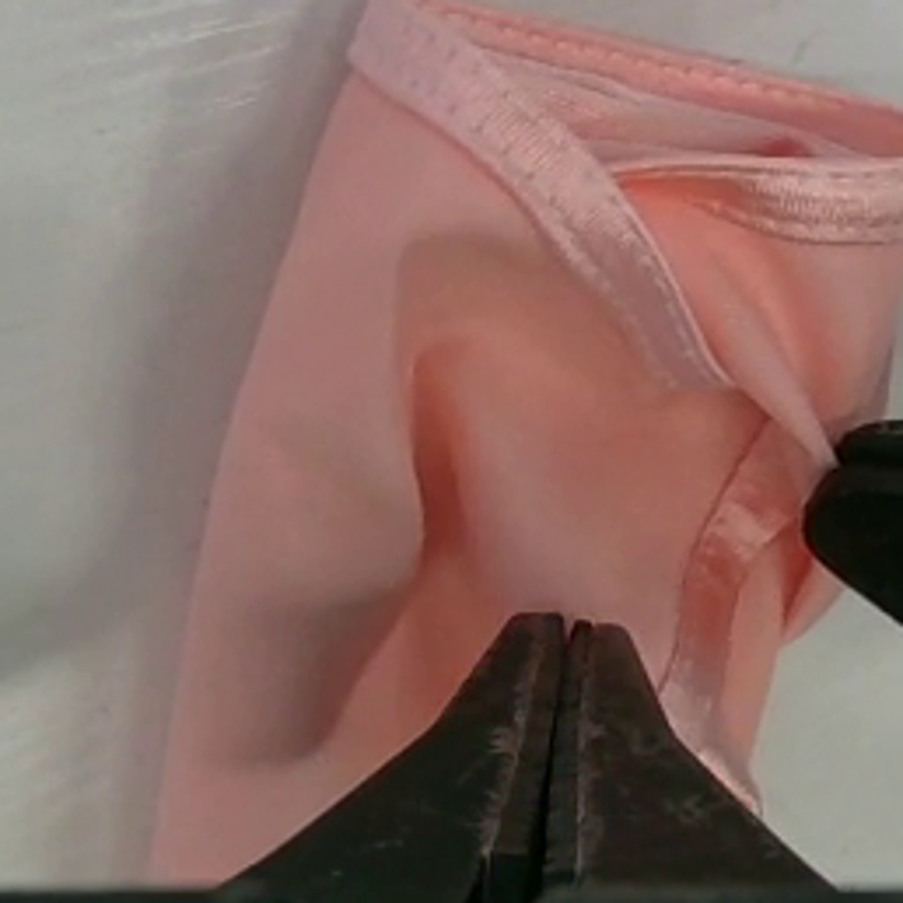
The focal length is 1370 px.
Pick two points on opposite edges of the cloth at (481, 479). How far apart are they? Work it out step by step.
True size ≈ 6.9 cm
Edges: (237, 415), (819, 568)
Size in the image = √((819 − 237)² + (568 − 415)²) = 602 px
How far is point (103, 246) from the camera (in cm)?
13.9
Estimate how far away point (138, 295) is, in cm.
14.3
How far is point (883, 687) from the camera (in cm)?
23.8
